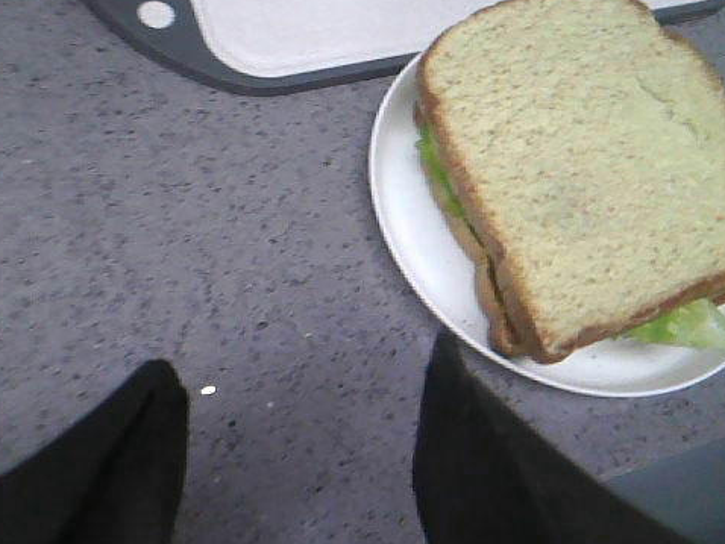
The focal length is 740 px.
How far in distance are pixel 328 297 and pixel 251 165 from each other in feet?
0.226

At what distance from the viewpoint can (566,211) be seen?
27.8cm

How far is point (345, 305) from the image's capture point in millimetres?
307

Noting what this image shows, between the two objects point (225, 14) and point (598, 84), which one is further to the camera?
point (225, 14)

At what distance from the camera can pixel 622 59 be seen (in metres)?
0.297

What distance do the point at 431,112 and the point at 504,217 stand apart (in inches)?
2.09

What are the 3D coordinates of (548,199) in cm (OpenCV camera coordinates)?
(6.9, -2.7, 27.9)

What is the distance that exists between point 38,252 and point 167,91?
0.305 ft

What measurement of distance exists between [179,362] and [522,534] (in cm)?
21.8

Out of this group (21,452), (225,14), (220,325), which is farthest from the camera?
(225,14)

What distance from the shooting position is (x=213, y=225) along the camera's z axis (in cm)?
30.9

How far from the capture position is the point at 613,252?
0.274 meters

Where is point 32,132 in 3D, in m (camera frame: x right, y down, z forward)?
(-0.140, -0.059, 0.308)

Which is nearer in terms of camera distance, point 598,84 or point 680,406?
point 598,84

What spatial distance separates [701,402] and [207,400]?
204 mm

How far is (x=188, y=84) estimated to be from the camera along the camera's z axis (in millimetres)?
333

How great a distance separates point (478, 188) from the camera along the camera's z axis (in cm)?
28.0

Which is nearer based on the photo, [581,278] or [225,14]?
[581,278]

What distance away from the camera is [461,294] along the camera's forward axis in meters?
0.316

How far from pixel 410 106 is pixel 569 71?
0.075 m

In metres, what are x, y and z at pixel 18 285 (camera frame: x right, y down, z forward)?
(-0.133, 0.005, 0.283)

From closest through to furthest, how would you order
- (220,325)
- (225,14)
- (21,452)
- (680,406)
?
(21,452) < (220,325) < (680,406) < (225,14)

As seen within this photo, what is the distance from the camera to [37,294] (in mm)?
284
